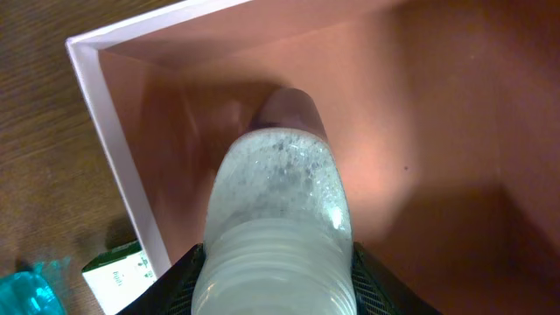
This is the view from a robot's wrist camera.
Need the farther of the green-and-white packet at (118, 276) and the pale bottle at (276, 201) from the camera.
green-and-white packet
How far is the pale bottle at (276, 201) from the surface at (448, 30), in cm? Round it. Leave out the unit.
17
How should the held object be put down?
Lower it gently, then open the fingers.
i need the depth for the surface at (114, 256)
Measure in cm. Round it. Leave out the unit.
19
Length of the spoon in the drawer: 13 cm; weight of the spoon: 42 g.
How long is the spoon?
13 cm
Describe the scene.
A gripper with black fingers holds a pale, rounded object over an open box with a brownish inside and a white rim. The box sits on a dark wooden surface. A green-and-white item and a teal object lie beside it at the lower left.
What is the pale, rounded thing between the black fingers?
It looks like a pale bottle or similar container, seen end-on.
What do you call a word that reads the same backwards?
A palindrome
